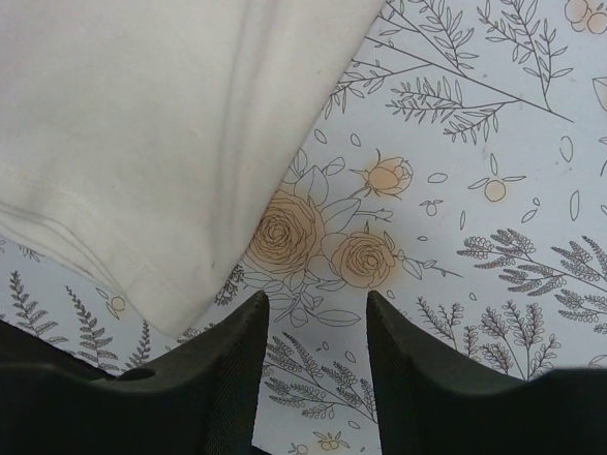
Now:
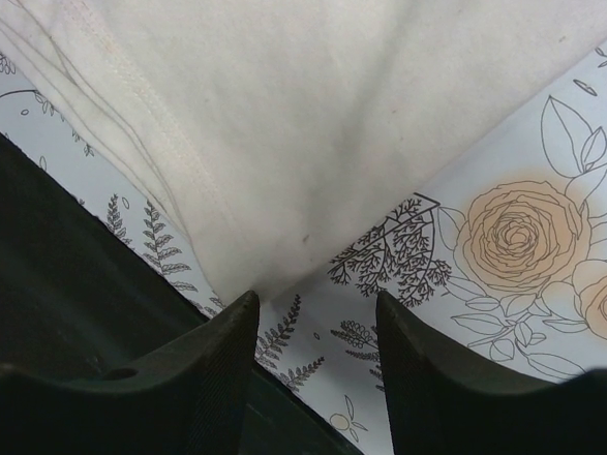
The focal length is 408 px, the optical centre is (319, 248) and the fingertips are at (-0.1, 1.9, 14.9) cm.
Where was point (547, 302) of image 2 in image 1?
[313, 272]
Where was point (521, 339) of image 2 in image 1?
[308, 305]
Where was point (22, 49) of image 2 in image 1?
out of view
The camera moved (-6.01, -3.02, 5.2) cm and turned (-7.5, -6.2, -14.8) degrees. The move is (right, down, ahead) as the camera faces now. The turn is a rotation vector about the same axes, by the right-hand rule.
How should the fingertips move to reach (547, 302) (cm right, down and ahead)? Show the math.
Match in image 1: (313, 272)
Lens distortion: small
With the camera's turn undone = (313, 272) rotated by (7.5, 6.2, 14.8) degrees = (358, 222)
Parallax in x = 358 - 547 = -189 px
Pixels from centre = 358 - 319 = 39 px
Depth = (focal length × move right - pixels from centre × move ahead) / parallax = (408 × (-6.01) - 39 × 5.2) / (-189) = (-2452.08 - 202.8) / (-189) = -2654.88 / (-189) = 14.0 cm
Right of the camera = (x - centre x) × depth / focal length = (547 - 319) × 14.0 / 408 = 7.8 cm
Down from the camera = (y - centre y) × depth / focal length = (302 - 248) × 14.0 / 408 = 1.9 cm
From the fingertips = (right, down, depth) - fingertips = (7.8, 1.9, 14.0) - (-0.1, 1.9, 14.9) = (7.9, 0.0, -0.9) cm
Between the fingers? no
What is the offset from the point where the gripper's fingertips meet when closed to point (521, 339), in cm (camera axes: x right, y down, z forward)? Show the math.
Match in image 1: (308, 305)
Lens distortion: small
With the camera's turn undone = (308, 305) rotated by (7.5, 6.2, 14.8) degrees = (344, 253)
Parallax in x = 344 - 521 = -177 px
Pixels from centre = 344 - 319 = 25 px
Depth = (focal length × move right - pixels from centre × move ahead) / parallax = (408 × (-6.01) - 25 × 5.2) / (-177) = (-2452.08 - 130) / (-177) = -2582.08 / (-177) = 14.6 cm
Right of the camera = (x - centre x) × depth / focal length = (521 - 319) × 14.6 / 408 = 7.2 cm
Down from the camera = (y - centre y) × depth / focal length = (339 - 248) × 14.6 / 408 = 3.3 cm
From the fingertips = (right, down, depth) - fingertips = (7.2, 3.3, 14.6) - (-0.1, 1.9, 14.9) = (7.3, 1.4, -0.3) cm
Between the fingers? no
